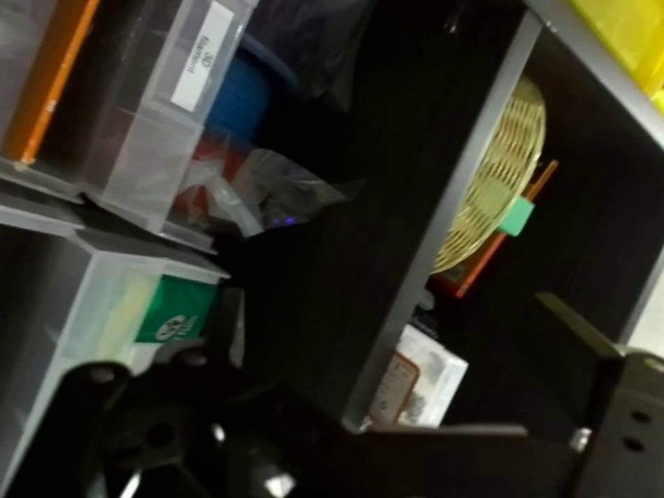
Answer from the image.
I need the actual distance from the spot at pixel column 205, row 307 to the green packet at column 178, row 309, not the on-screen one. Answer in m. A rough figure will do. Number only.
0.04
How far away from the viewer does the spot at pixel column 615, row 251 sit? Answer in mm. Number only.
655
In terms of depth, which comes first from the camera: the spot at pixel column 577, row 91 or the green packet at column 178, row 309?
green packet at column 178, row 309
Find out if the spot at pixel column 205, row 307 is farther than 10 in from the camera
yes
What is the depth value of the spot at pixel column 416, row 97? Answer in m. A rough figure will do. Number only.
0.47
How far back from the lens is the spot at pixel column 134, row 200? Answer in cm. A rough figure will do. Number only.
37
